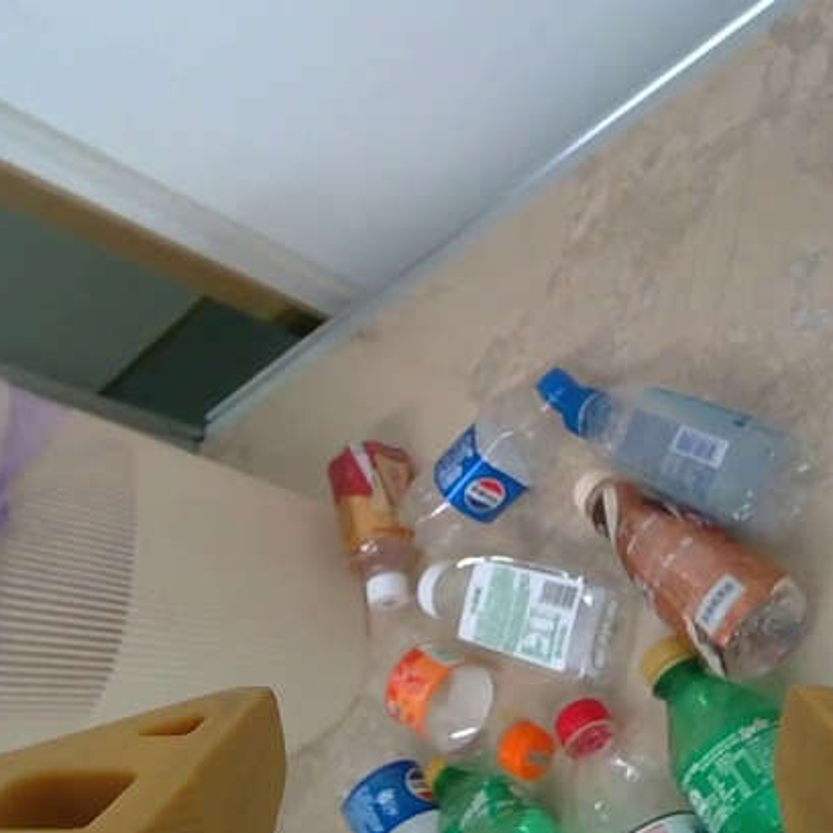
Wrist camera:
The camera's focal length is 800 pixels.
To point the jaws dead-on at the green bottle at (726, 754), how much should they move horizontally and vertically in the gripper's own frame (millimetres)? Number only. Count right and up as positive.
(87, -217)

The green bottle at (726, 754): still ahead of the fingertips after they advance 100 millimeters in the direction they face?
Yes

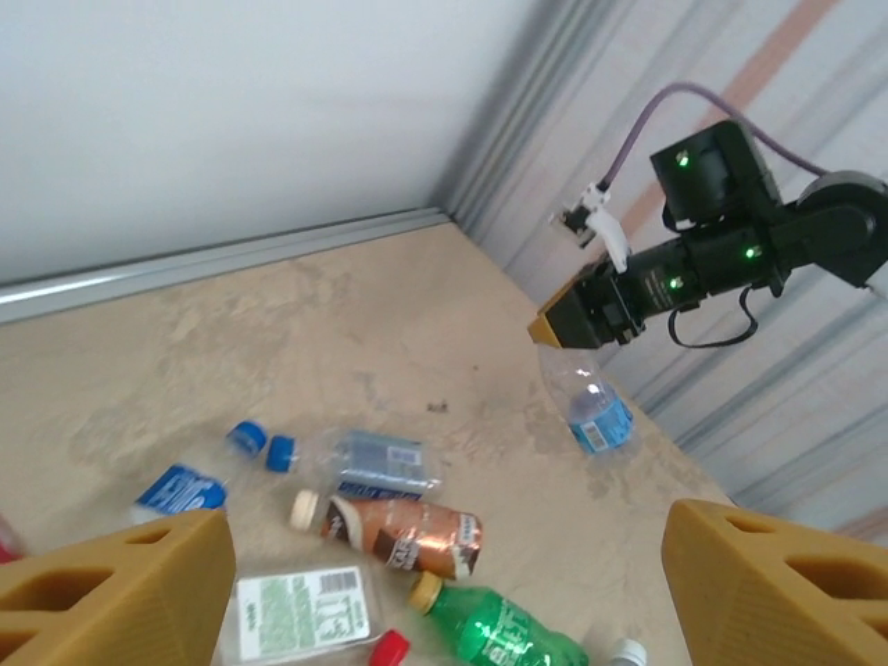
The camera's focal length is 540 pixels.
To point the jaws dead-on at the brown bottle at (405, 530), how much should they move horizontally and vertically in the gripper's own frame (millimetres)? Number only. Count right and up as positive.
(-30, -279)

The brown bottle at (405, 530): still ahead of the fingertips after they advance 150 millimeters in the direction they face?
Yes

